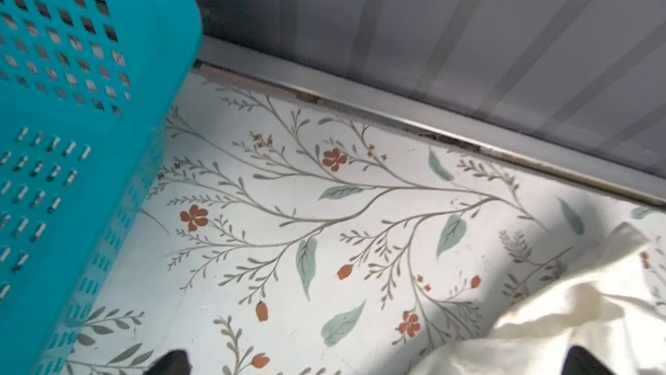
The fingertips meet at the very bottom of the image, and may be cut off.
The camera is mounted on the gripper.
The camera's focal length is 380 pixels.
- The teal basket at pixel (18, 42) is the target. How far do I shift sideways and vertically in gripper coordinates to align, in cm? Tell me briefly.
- Move the gripper 18.2 centimetres left and 5.0 centimetres up.
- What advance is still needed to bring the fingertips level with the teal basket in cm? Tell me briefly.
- About 14.0 centimetres along the axis.
